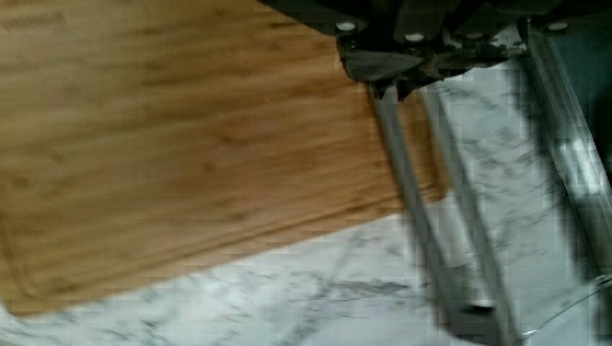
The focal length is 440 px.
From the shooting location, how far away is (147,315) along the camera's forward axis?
376mm

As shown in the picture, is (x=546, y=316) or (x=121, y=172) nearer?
(x=121, y=172)

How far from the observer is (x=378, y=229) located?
438mm

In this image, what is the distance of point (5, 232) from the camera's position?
35.2 cm

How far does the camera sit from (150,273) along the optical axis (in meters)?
0.373

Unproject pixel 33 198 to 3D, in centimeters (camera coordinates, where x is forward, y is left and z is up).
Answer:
(36.1, 22.5, -2.4)

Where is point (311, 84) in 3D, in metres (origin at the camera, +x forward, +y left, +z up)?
(0.433, 0.002, 0.082)

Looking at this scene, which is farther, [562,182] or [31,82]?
[562,182]

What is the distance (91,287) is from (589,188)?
0.477m

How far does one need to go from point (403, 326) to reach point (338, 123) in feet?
0.670

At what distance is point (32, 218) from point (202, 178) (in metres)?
0.136

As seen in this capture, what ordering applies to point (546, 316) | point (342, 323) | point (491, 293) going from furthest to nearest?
1. point (546, 316)
2. point (342, 323)
3. point (491, 293)

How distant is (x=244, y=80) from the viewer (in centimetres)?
41.9

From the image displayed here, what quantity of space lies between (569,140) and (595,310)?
0.598 feet

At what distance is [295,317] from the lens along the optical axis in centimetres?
40.5

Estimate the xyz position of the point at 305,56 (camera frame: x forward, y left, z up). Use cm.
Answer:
(43.7, 0.7, 11.0)

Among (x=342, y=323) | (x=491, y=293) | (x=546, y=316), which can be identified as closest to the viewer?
(x=491, y=293)

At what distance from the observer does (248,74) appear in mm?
421

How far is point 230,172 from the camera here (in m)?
0.399

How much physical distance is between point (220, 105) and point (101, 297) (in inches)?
7.47

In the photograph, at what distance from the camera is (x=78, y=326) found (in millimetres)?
361

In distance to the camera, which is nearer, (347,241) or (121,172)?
(121,172)

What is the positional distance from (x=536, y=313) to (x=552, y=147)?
0.177 meters
